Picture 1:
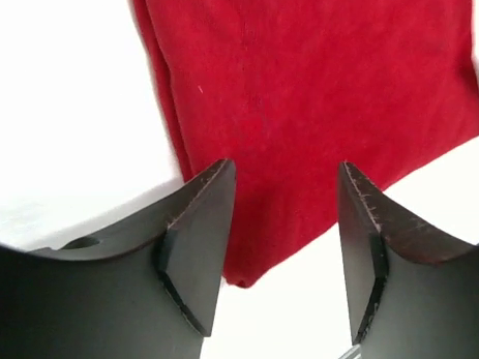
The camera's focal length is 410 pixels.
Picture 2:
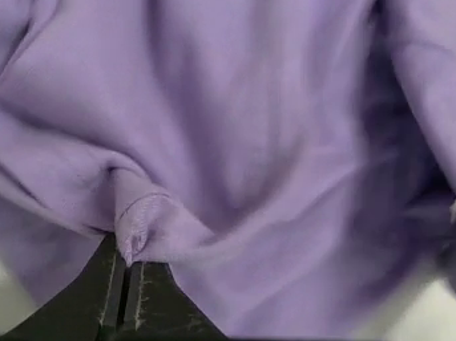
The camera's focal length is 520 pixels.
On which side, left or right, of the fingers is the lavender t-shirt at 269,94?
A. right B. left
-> A.
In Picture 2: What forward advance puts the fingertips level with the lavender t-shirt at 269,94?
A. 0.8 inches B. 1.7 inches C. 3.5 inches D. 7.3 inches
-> C.
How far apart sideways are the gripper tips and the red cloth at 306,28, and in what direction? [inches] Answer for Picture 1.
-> Right by 0.4 inches
